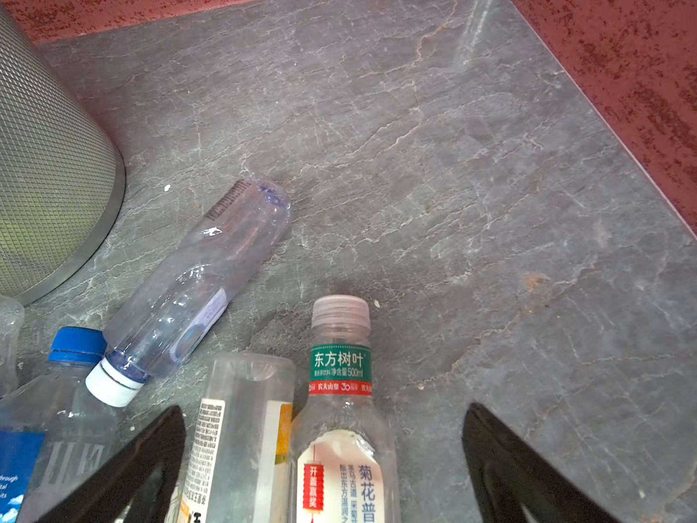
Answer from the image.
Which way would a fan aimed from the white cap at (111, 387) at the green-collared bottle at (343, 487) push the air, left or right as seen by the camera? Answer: right
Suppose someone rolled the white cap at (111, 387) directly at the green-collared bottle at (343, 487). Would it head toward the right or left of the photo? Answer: right
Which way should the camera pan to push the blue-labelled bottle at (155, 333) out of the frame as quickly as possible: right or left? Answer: right
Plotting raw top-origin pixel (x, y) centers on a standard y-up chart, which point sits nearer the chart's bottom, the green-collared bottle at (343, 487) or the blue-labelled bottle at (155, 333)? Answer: the blue-labelled bottle
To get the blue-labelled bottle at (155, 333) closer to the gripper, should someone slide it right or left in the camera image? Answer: right
